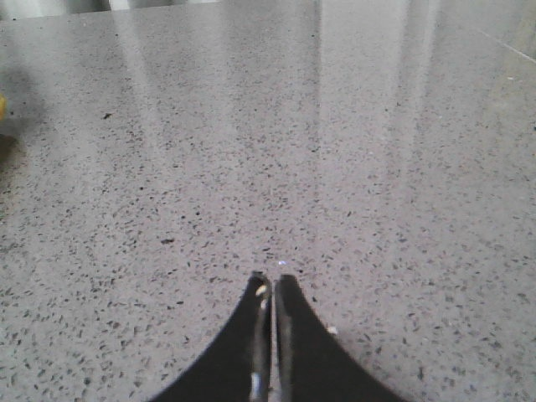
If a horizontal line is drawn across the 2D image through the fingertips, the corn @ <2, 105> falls above it.
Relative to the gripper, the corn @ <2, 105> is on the left.
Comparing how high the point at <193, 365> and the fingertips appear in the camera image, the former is lower.
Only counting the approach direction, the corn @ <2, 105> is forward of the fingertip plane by 0.194 metres.
